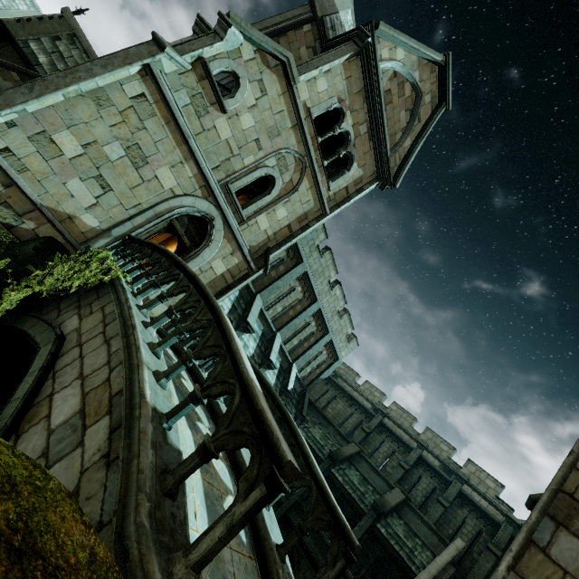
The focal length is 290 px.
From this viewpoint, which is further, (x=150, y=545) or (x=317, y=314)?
(x=317, y=314)

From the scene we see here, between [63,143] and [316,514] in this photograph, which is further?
[63,143]

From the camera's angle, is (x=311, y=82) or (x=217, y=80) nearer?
(x=311, y=82)

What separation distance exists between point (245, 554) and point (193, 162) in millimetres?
9994

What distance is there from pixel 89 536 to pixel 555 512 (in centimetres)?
514

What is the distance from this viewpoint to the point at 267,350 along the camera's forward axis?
17234 mm

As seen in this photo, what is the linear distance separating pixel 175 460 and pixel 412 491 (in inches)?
870

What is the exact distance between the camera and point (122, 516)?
232 cm

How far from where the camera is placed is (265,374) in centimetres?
1717

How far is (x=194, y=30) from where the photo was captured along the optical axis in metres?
10.3

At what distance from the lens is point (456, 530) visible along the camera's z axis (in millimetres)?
17422

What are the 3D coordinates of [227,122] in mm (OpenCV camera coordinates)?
(-2131, -5739, 9953)

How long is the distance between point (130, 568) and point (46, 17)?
22433 mm

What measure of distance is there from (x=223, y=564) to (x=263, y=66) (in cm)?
1276

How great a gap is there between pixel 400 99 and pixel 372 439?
73.8 feet

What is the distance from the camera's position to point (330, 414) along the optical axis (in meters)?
25.1

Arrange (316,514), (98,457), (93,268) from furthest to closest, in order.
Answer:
(93,268), (316,514), (98,457)

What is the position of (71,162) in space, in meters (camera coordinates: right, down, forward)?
(-5.94, -3.46, 7.88)

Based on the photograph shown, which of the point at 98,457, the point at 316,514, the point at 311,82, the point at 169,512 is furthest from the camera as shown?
the point at 311,82

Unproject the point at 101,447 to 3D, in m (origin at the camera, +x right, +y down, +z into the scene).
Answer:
(-1.95, 1.64, 3.01)

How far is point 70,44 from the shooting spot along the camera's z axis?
1520cm

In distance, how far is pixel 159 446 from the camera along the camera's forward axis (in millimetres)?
2896

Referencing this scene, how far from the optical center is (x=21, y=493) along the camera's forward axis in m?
0.98
